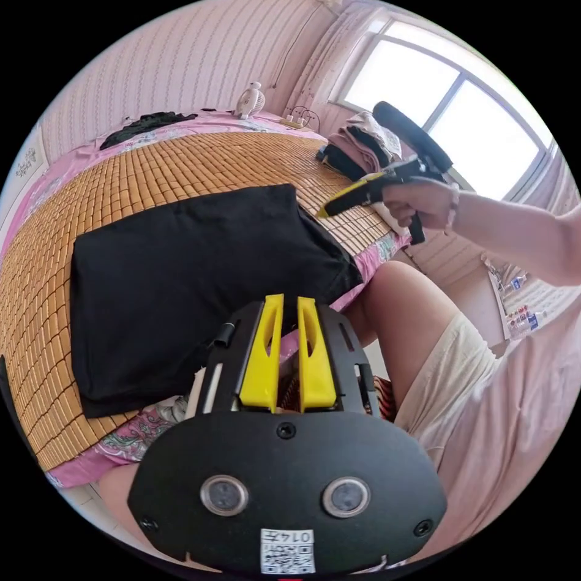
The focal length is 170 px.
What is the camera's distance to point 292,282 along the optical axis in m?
0.278

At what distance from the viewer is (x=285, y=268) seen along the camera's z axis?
0.943 ft

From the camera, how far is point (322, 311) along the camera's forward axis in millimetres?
105

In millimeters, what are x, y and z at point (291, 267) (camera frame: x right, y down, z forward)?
(2, -39, 291)

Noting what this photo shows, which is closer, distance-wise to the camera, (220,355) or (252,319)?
(220,355)

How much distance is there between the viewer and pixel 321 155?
65.4 cm

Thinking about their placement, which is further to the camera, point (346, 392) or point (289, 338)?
point (289, 338)

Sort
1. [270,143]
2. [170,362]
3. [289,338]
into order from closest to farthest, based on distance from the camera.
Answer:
1. [170,362]
2. [289,338]
3. [270,143]

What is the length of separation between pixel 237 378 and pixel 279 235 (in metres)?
0.293

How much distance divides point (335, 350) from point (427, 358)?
281mm

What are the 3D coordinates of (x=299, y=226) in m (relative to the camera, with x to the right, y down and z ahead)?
(0.019, -0.137, 0.357)

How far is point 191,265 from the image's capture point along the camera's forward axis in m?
0.235

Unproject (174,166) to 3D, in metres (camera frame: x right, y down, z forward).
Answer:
(-0.343, -0.369, 0.361)

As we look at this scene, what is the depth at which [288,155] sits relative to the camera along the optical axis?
599 mm

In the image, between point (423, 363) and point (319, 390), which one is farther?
point (423, 363)

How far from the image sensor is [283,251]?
11.95 inches

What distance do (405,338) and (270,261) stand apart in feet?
0.964

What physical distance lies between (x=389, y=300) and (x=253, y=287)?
0.295m

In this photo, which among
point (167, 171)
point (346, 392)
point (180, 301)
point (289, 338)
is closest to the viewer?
point (346, 392)

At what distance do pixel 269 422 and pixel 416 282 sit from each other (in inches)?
16.23

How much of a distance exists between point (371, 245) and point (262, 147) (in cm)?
61.4

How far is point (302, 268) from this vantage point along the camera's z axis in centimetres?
29.9

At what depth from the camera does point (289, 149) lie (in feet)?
2.139
